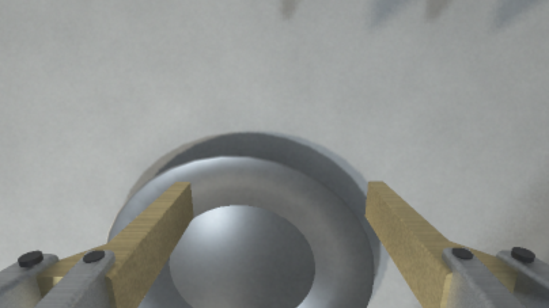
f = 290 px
I need to know whether the plate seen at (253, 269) is less than 9 cm from the hand's fingertips.
=> no
